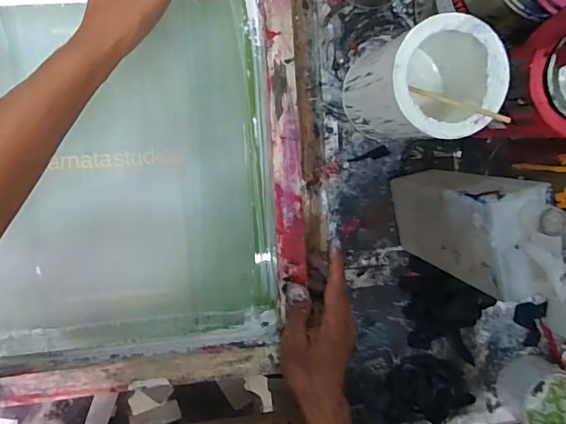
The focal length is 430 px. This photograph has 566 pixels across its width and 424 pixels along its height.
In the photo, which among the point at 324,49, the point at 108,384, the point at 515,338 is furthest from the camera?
the point at 515,338

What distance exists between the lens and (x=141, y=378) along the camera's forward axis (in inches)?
17.36

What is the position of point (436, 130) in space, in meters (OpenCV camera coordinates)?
(0.140, -0.075, 0.400)

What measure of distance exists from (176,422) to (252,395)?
102 millimetres

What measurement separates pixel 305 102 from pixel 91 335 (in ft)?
1.189

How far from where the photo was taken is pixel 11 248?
43.4 centimetres

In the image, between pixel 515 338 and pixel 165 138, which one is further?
pixel 515 338

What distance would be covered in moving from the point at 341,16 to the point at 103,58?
0.299m

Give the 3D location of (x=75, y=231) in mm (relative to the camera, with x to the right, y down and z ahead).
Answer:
(-226, 21, 455)

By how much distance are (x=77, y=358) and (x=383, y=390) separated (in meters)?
0.387

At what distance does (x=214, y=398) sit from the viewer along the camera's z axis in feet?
1.838

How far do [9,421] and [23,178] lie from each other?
14.09 inches

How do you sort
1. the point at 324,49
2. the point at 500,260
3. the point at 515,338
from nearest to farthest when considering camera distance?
1. the point at 500,260
2. the point at 324,49
3. the point at 515,338

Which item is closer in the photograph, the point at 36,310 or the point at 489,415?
the point at 36,310

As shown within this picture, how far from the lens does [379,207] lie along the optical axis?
0.557 metres

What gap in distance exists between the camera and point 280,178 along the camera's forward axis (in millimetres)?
451

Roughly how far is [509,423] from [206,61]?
608mm

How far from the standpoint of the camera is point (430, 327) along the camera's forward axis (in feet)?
1.872

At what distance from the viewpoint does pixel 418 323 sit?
0.574 metres

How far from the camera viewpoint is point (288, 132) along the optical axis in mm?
446

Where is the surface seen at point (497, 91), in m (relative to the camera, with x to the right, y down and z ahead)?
(0.195, -0.112, 0.402)

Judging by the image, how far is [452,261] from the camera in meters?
0.446

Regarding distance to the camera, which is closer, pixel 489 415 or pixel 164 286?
pixel 164 286
